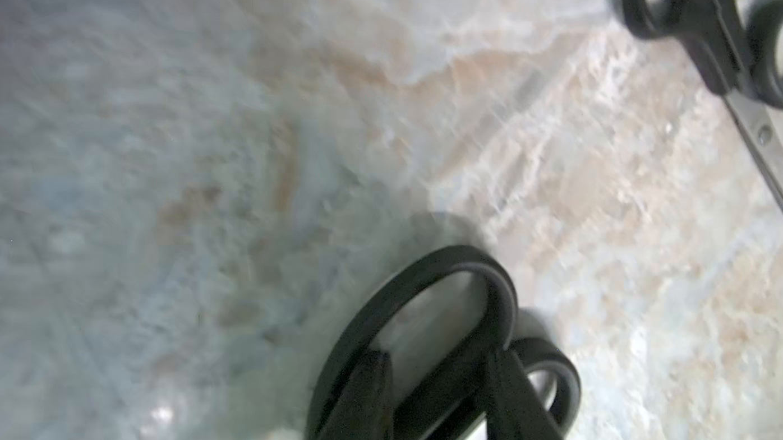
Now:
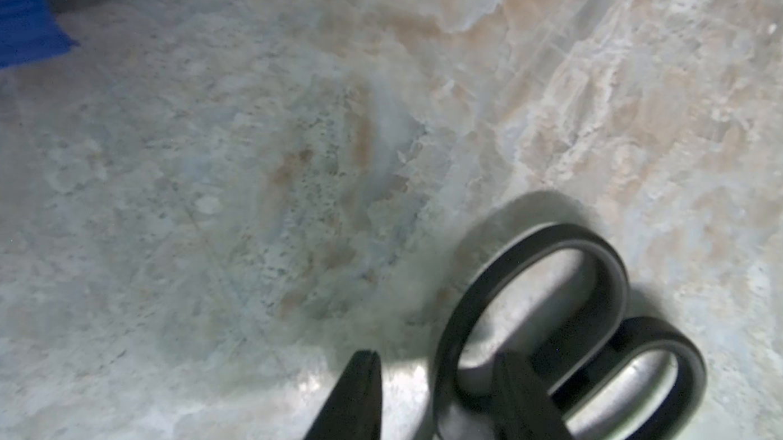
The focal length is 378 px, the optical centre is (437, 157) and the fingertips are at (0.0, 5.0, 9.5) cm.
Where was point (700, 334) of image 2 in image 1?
[589, 393]
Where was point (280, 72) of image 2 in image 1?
[192, 93]
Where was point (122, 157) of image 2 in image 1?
out of view
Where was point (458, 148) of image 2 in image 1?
[389, 202]
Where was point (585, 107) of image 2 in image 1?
[516, 176]
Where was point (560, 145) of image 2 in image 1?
[489, 209]
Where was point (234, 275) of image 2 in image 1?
[92, 332]
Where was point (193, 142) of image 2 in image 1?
[56, 161]
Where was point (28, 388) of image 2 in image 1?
out of view
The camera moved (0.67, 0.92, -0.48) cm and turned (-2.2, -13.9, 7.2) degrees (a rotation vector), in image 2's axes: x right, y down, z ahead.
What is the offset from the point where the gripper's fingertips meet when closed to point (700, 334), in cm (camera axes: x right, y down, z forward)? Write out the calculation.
Same point in image 1: (589, 393)
Lens distortion: small, but non-square pixels can throw off triangulation
Depth: about 11.4 cm
Right of the camera: about 8.0 cm
Down from the camera: about 5.0 cm
Offset = (right, down, depth) - fingertips = (8.0, 5.0, 11.4) - (0.0, 5.0, 9.5) = (8.0, 0.0, 1.9) cm
If I closed now, would that point be between the fingertips? no
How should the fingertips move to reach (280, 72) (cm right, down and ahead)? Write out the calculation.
Same point in image 1: (192, 93)
Lens distortion: small
With the camera's turn undone = (192, 93) rotated by (2.2, 13.9, -7.2) degrees = (299, 109)
Parallax in y = 109 - 72 = 37 px
Pixels from centre = 109 - 157 = -48 px
Depth = (focal length * move down - pixels from centre * move ahead) / parallax = (378 * 0.92 - (-48) * (-0.48)) / 37 = (347.76 - 23.04) / 37 = 324.72 / 37 = 8.8 cm
Right of the camera: about -3.6 cm
Down from the camera: about -1.8 cm
Offset = (right, down, depth) - fingertips = (-3.6, -1.8, 8.8) - (0.0, 5.0, 9.5) = (-3.6, -6.8, -0.7) cm
If I closed now, would that point be between the fingertips? no
